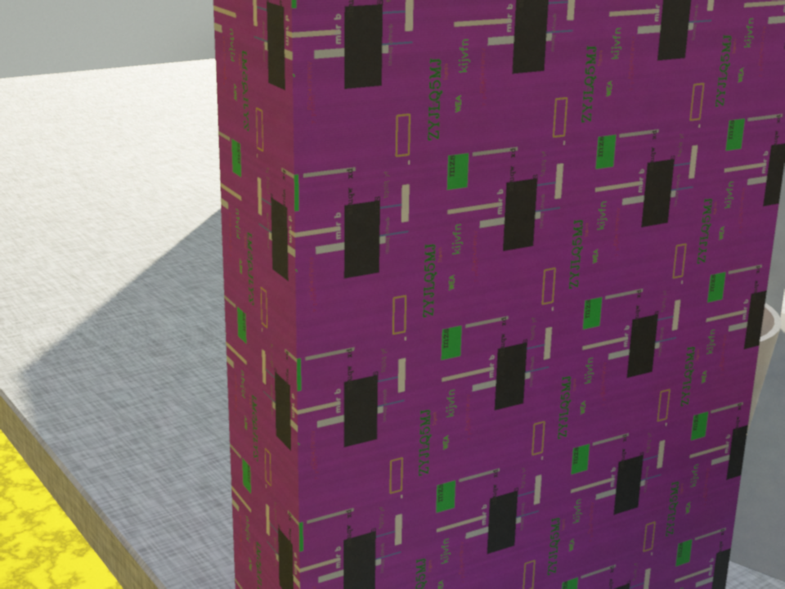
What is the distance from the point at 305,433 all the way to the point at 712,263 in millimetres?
166

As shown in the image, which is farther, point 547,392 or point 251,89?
point 547,392

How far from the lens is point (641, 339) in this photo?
425mm

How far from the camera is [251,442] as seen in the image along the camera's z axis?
0.405 metres

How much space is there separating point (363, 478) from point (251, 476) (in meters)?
0.048

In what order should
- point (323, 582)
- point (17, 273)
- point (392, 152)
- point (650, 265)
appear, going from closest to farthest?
point (392, 152), point (323, 582), point (650, 265), point (17, 273)

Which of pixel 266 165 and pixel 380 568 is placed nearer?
pixel 266 165

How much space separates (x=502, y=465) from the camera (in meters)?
0.412

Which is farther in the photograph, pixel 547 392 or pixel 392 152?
pixel 547 392

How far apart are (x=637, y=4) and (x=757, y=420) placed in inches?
13.68

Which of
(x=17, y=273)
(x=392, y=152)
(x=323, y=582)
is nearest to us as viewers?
(x=392, y=152)

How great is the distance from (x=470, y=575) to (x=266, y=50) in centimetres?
20.0

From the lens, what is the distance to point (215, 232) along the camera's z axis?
3.124ft

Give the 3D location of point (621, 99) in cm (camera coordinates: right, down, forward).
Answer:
(7.5, -6.3, 38.5)

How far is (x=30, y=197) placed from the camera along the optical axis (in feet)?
3.398

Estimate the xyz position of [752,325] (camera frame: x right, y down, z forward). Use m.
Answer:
(0.138, 0.012, 0.452)

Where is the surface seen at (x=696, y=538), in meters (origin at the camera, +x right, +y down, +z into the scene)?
(0.123, 0.099, 0.477)

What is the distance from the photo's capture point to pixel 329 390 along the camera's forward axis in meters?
0.366

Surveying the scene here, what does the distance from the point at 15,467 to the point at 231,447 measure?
1652mm

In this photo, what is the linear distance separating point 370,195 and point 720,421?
0.191m

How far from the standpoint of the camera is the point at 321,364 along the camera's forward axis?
0.361 metres

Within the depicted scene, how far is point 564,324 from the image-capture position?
1.328 ft

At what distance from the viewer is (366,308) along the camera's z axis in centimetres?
36.3
